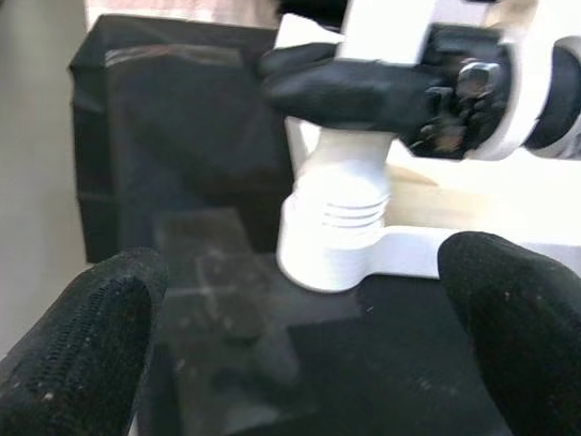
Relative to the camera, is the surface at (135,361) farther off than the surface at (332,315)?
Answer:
No.
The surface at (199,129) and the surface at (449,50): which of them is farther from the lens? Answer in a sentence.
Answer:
Between the surface at (449,50) and the surface at (199,129), the one that lies farther from the camera is the surface at (199,129).
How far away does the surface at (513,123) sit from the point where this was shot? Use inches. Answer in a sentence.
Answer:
The camera sees the surface at (513,123) at a depth of 6.9 inches.
